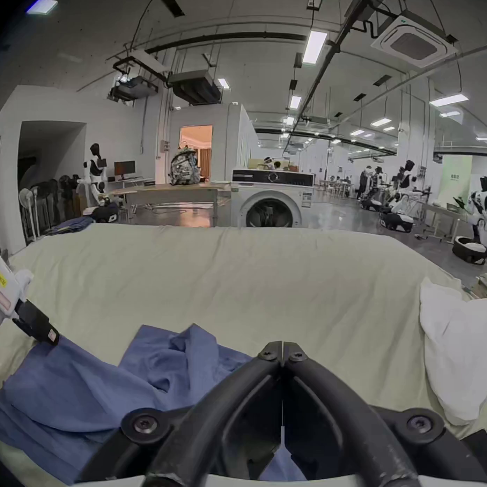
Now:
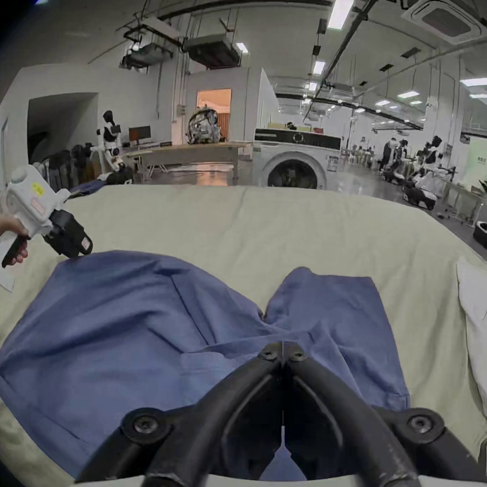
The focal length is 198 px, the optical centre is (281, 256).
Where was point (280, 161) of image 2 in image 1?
[256, 200]
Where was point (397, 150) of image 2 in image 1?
[373, 178]
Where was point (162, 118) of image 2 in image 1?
[147, 153]
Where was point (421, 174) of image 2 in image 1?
[397, 198]
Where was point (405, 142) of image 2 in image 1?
[379, 169]
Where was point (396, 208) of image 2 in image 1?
[362, 240]
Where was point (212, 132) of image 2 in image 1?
[192, 174]
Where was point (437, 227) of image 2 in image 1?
[405, 252]
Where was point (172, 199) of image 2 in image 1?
[156, 241]
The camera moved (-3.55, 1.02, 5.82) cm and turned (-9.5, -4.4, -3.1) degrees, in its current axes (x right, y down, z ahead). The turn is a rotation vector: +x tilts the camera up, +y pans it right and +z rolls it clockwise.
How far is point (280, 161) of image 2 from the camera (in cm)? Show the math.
Match in image 1: (256, 200)
Lens distortion: too large to triangulate
Depth by eye ≈ 122.7 cm
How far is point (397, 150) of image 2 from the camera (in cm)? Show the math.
Match in image 1: (373, 178)
Lens distortion: too large to triangulate
Depth by eye ≈ 515.4 cm
